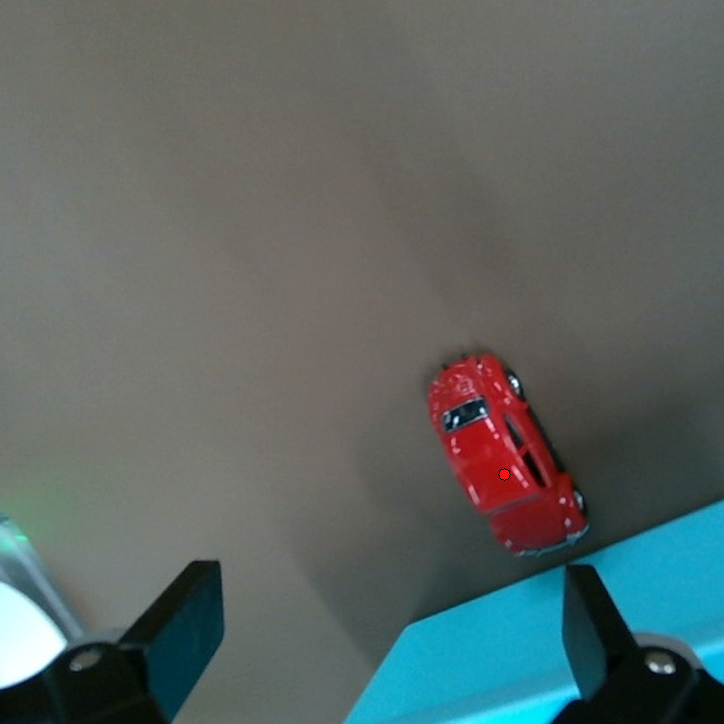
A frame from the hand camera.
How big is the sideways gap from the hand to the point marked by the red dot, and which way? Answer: Right: 41 mm.
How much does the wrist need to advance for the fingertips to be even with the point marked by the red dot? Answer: Around 91 mm.
